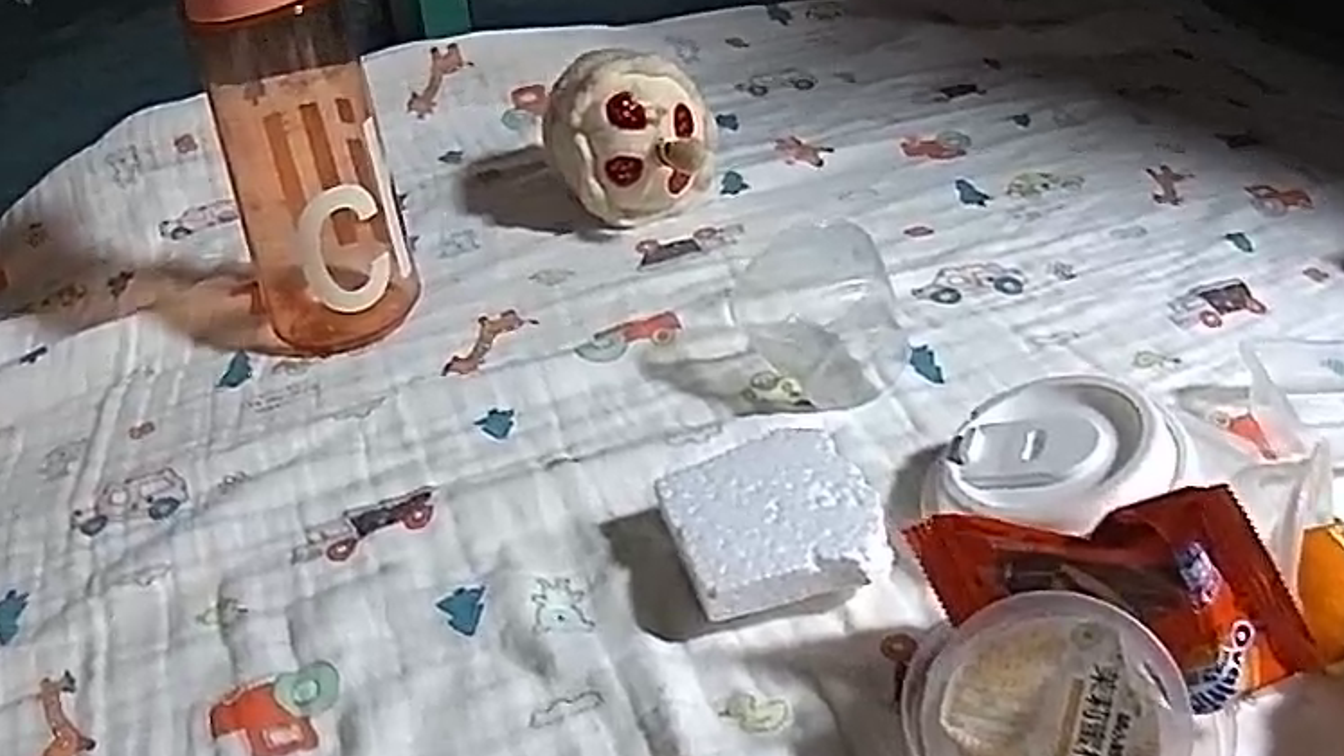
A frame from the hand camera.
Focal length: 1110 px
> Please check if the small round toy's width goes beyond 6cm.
yes
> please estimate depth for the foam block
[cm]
roughly 34.1cm
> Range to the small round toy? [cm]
roughly 50.7cm
